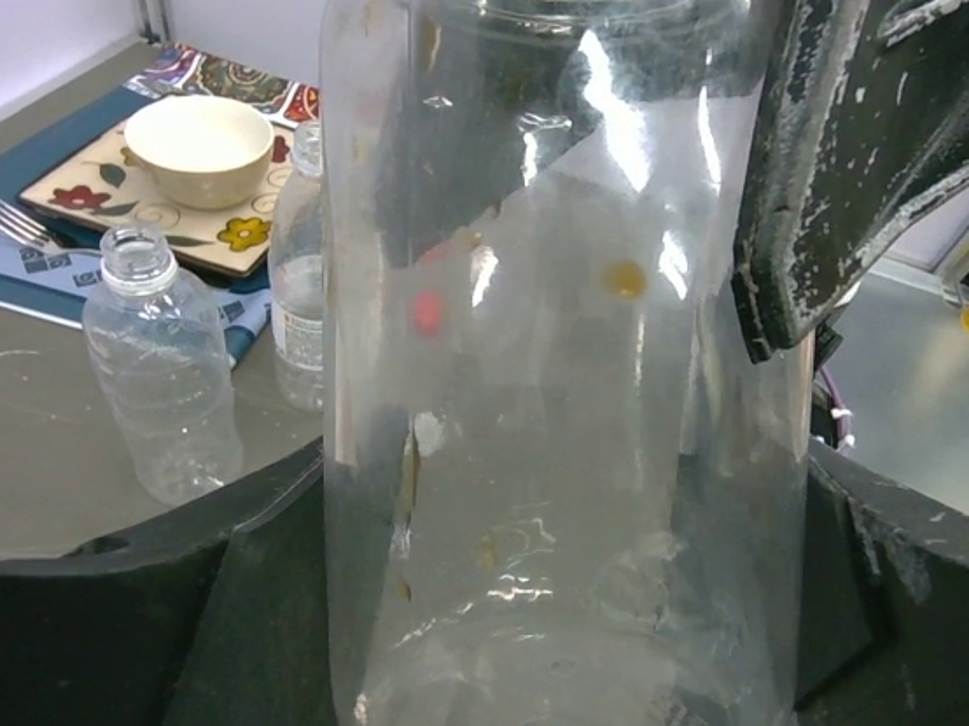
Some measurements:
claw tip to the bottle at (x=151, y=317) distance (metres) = 0.276
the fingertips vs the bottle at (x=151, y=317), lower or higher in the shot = lower
